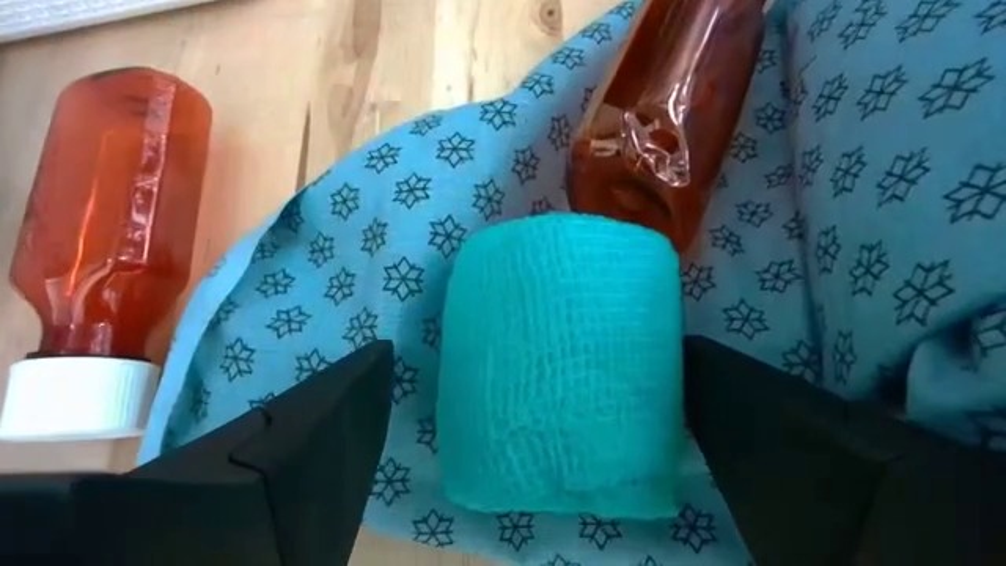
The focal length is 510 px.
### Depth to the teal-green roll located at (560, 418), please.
8.7 cm

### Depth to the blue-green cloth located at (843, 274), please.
8.9 cm

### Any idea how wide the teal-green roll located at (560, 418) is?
4.6 cm

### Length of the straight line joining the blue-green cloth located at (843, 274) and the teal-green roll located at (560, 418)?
5.6 cm

